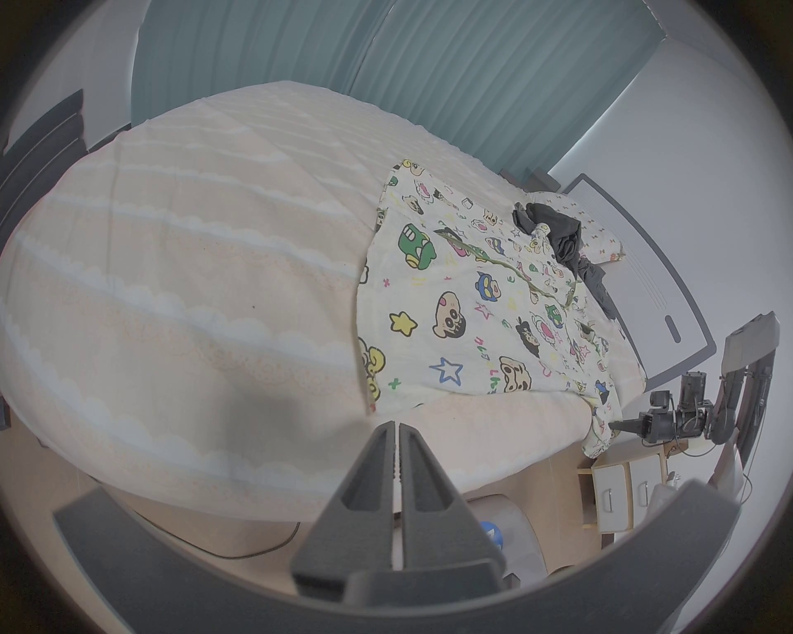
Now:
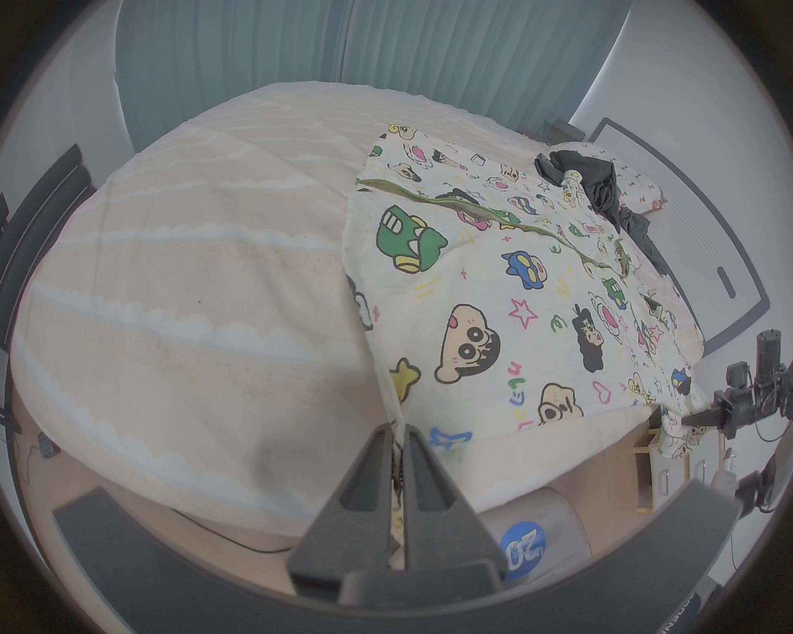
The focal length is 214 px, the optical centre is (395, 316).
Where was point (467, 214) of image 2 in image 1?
[453, 244]
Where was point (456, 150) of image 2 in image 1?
[451, 191]
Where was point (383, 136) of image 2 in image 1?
[396, 168]
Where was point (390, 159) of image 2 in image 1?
[403, 191]
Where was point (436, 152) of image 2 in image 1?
[436, 192]
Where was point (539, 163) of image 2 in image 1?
[516, 214]
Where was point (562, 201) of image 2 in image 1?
[528, 246]
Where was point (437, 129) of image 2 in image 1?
[436, 169]
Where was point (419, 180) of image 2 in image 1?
[422, 213]
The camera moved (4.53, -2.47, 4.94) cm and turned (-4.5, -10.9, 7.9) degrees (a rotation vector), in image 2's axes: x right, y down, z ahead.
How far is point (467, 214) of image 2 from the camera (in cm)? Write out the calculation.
In image 1: (453, 244)
Lens distortion: too large to triangulate
Depth by eye ≈ 18.7 cm
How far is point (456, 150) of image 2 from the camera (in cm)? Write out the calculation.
In image 1: (451, 191)
Lens distortion: too large to triangulate
Depth by eye ≈ 30.1 cm
